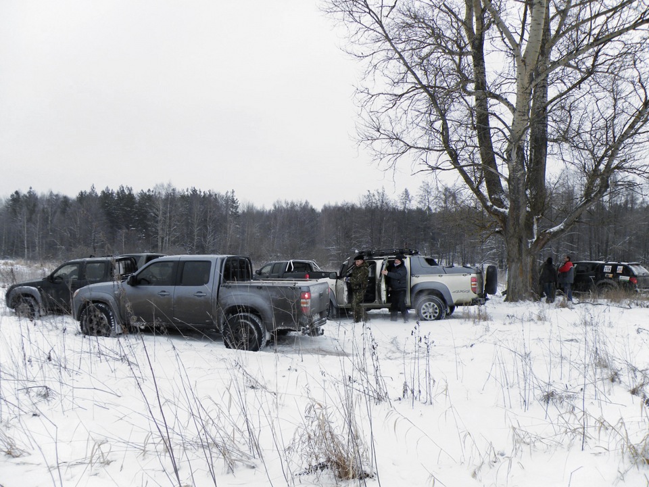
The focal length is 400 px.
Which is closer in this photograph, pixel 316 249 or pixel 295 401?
pixel 295 401

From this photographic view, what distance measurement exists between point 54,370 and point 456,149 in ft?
40.9

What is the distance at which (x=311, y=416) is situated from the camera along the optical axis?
11.0 ft

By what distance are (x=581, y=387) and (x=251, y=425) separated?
3400mm

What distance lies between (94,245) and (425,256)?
48682 millimetres

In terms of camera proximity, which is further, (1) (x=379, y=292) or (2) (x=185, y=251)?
(2) (x=185, y=251)

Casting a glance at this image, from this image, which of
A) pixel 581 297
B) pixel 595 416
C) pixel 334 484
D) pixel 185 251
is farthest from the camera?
pixel 185 251

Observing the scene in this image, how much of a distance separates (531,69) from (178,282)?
11.9m

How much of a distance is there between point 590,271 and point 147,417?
767 inches

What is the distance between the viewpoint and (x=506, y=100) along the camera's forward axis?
13.1 m

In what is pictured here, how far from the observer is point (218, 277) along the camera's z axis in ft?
24.5

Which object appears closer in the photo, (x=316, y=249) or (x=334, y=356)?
(x=334, y=356)

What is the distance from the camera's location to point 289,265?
17469 millimetres

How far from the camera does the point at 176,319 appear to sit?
7.52 meters

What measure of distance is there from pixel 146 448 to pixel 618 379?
467cm

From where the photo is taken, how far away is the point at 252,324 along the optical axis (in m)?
6.98

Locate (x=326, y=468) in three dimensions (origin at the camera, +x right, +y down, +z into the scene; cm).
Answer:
(1, 148, 263)

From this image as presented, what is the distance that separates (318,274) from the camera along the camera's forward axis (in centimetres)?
1461

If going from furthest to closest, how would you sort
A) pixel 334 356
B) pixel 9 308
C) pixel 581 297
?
pixel 581 297 → pixel 9 308 → pixel 334 356

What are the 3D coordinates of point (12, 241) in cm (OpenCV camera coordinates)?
(-4871, -26, 6222)

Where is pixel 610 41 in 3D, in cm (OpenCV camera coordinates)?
(864, -609, 1203)

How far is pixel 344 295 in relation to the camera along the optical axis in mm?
10961

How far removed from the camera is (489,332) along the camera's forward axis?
790 centimetres
